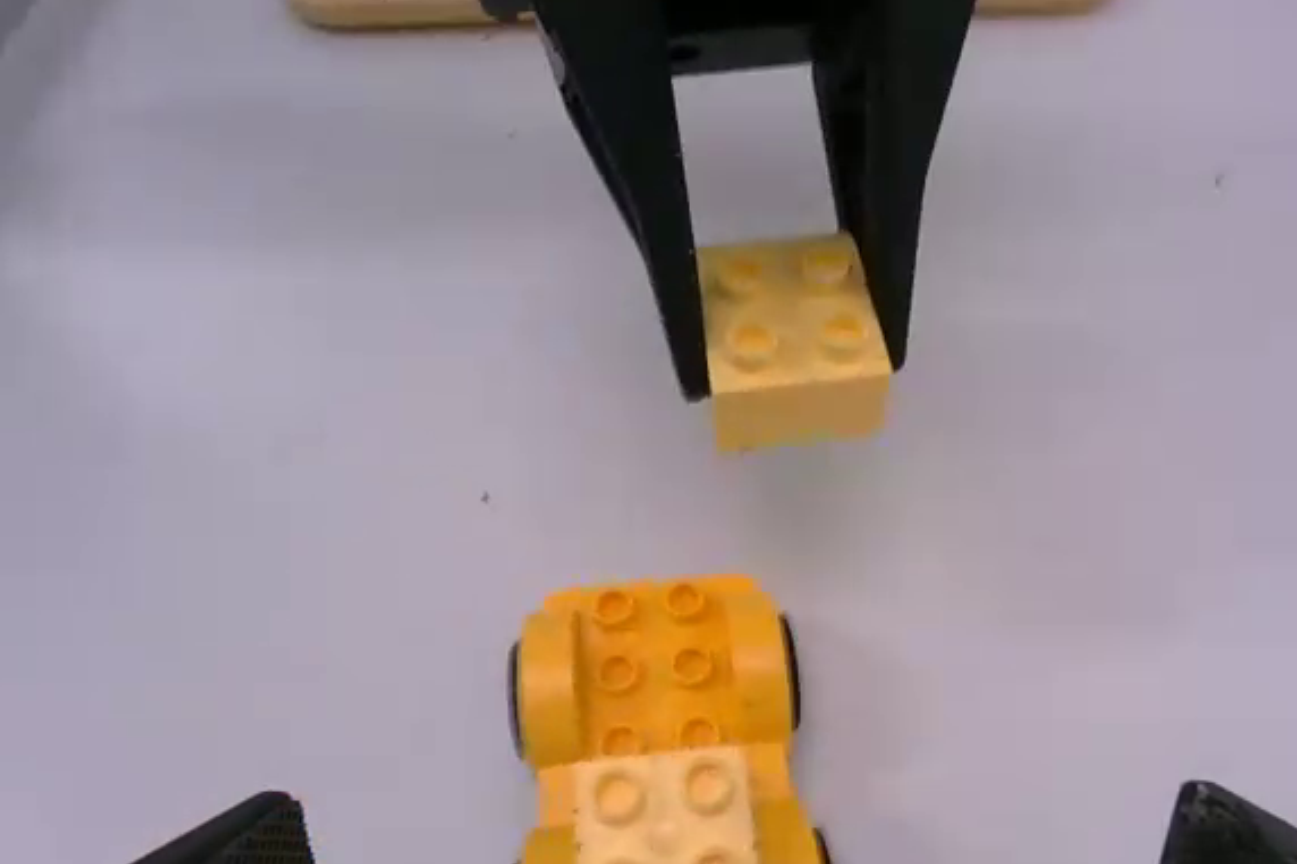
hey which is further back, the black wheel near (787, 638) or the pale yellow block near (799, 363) The black wheel.
